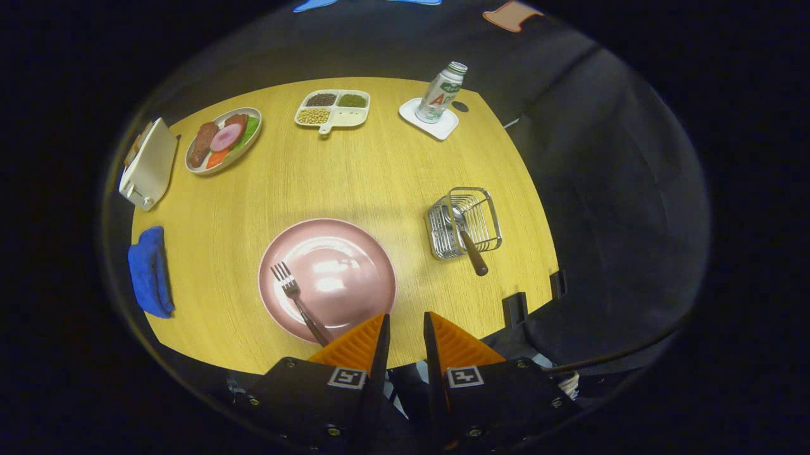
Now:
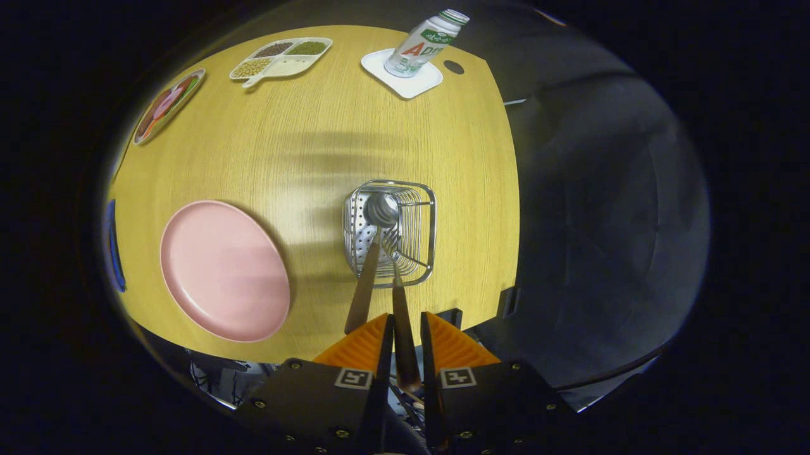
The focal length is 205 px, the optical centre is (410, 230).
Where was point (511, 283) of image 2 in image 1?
[556, 267]
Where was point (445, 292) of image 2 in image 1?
[507, 279]
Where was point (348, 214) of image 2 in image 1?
[429, 224]
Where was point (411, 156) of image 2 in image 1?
[459, 181]
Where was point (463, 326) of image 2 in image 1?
[529, 309]
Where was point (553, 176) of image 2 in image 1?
[559, 178]
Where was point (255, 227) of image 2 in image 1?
[363, 239]
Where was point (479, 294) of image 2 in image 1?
[533, 279]
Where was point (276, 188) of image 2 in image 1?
[372, 211]
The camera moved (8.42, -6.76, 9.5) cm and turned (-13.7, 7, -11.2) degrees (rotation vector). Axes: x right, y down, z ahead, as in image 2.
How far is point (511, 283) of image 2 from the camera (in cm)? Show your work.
Same point in image 1: (556, 267)
Lens distortion: too large to triangulate
Estimated depth ≈ 40.9 cm
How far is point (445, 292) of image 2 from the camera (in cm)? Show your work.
Same point in image 1: (507, 279)
Lens distortion: too large to triangulate
Estimated depth ≈ 33.5 cm
